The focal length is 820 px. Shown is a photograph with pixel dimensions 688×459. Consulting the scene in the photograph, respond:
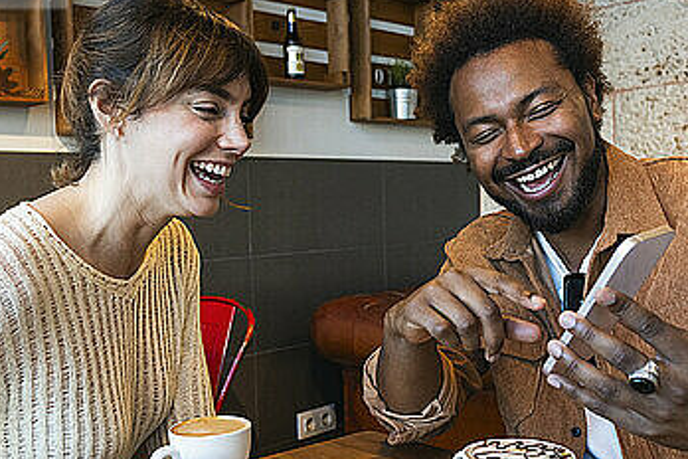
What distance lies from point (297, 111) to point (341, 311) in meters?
0.86

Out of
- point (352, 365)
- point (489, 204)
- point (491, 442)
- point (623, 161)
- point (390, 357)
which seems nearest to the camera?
point (491, 442)

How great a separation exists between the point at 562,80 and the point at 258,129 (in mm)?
1884

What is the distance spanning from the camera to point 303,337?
3.40 meters

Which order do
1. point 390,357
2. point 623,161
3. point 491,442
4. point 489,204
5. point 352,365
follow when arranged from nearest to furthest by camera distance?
1. point 491,442
2. point 390,357
3. point 623,161
4. point 352,365
5. point 489,204

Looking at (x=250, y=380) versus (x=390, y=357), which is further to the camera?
(x=250, y=380)

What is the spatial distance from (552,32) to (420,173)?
2.33m

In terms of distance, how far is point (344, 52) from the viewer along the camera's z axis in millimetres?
3464

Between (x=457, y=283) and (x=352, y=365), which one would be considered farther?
(x=352, y=365)

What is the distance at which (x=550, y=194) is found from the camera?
1.50 meters

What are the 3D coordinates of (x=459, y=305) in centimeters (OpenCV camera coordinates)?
(15, 10, 107)

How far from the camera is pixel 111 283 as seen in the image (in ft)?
4.25

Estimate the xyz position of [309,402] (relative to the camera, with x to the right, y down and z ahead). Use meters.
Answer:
(-0.14, 0.73, 3.40)

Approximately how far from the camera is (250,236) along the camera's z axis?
3220 millimetres

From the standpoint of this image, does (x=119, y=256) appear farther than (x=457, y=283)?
Yes

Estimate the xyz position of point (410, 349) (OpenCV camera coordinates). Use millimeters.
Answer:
(102, 185, 1250)

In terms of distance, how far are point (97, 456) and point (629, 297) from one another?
0.80 m

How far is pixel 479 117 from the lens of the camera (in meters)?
1.54

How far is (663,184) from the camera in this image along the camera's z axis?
150 cm

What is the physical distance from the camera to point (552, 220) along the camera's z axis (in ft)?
4.96

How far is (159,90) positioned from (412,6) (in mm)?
2771

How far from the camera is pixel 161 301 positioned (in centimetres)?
141

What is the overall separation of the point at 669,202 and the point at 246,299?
2024 mm
